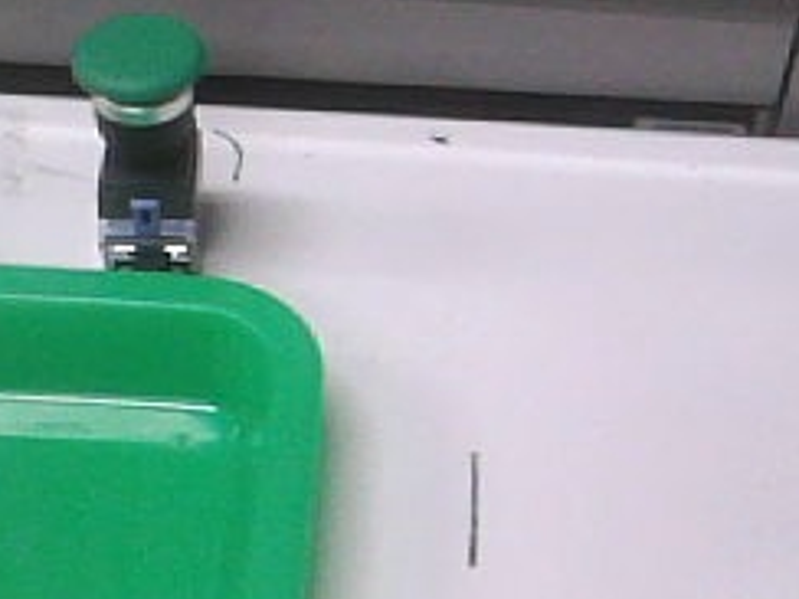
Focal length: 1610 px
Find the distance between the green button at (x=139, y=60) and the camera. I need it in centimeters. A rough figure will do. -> 45 cm
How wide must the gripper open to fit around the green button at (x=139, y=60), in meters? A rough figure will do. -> 0.04 m
